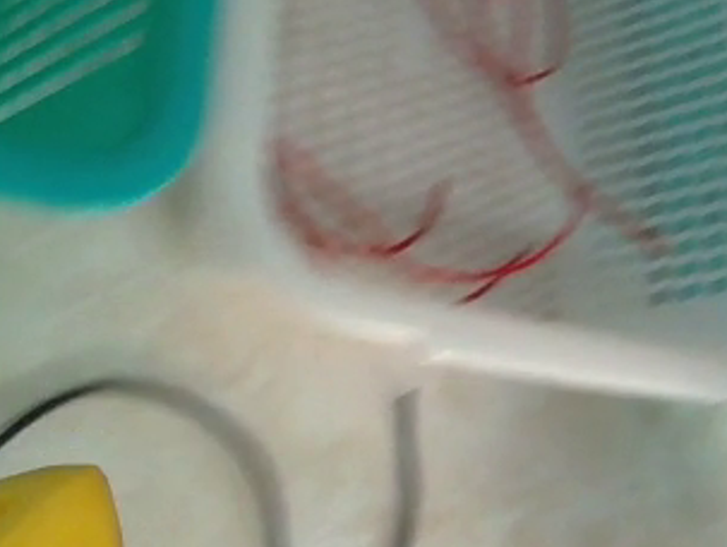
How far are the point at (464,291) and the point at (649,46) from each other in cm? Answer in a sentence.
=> The direct distance between the point at (464,291) and the point at (649,46) works out to 16.0cm.
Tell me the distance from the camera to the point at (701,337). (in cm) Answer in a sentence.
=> The estimated depth of the point at (701,337) from the camera is 39.1cm.
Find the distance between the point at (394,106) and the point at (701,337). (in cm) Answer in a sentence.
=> The distance from the point at (394,106) to the point at (701,337) is 16.4cm.
